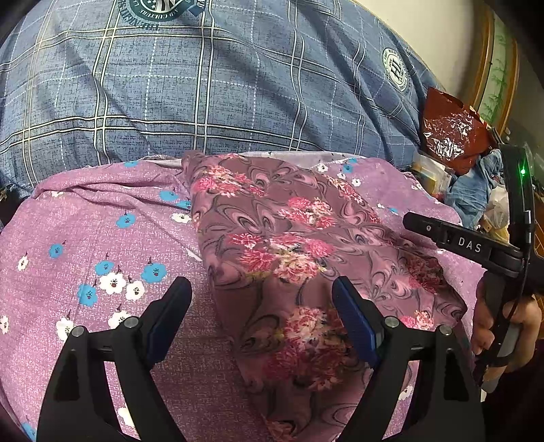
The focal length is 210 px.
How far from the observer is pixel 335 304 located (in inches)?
4.05

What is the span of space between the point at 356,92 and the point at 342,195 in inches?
9.63

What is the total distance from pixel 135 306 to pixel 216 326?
0.206 ft

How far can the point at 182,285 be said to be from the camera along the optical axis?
100 mm

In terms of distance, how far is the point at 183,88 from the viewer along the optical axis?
22.3 centimetres

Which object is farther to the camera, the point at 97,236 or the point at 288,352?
the point at 97,236

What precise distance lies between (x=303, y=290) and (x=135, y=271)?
0.438 feet

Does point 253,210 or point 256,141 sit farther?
point 256,141

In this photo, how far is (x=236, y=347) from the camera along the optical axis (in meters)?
0.106

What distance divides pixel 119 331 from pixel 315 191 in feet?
0.756

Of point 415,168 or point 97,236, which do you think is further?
point 415,168

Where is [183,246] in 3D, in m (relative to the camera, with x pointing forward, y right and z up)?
(0.183, -0.071, -0.022)

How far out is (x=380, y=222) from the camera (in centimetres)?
25.3

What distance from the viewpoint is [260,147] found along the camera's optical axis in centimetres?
30.7

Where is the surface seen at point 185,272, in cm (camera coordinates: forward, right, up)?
(16.3, -6.3, -4.2)

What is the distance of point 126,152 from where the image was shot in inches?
8.80

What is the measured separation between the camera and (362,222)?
9.18 inches
